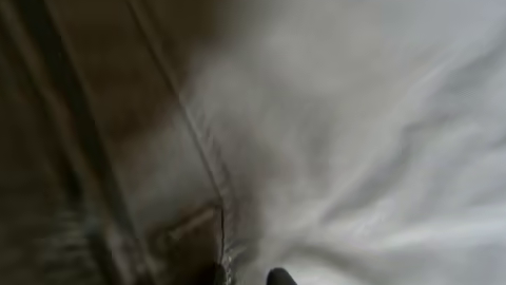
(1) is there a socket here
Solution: No.
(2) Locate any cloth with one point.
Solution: column 385, row 127
